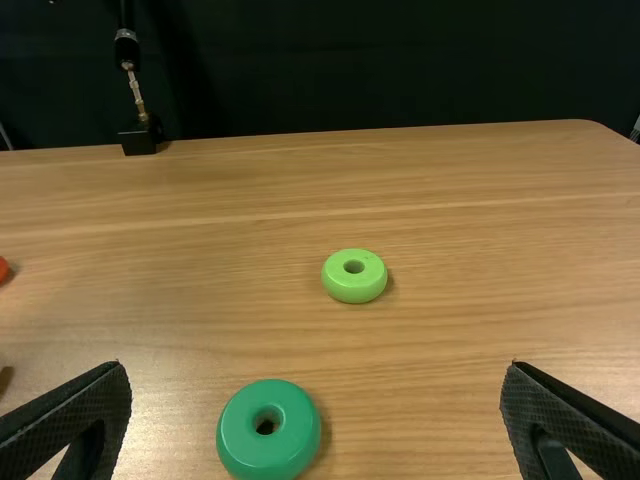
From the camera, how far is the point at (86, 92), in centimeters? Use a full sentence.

Looking through the camera, the point at (86, 92) is about 68.6 centimeters away.

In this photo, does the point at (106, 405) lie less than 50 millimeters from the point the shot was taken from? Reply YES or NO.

NO.

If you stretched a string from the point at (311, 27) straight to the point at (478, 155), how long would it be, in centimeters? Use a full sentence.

A straight line from the point at (311, 27) to the point at (478, 155) would be 34.2 centimeters long.

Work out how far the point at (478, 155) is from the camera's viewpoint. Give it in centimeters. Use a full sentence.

The camera is separated from the point at (478, 155) by 51.8 centimeters.

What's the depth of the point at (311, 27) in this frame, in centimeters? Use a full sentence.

The point at (311, 27) appears at a camera distance of 62.7 centimeters.

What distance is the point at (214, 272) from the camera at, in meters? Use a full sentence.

The point at (214, 272) sits 0.347 meters from the camera.

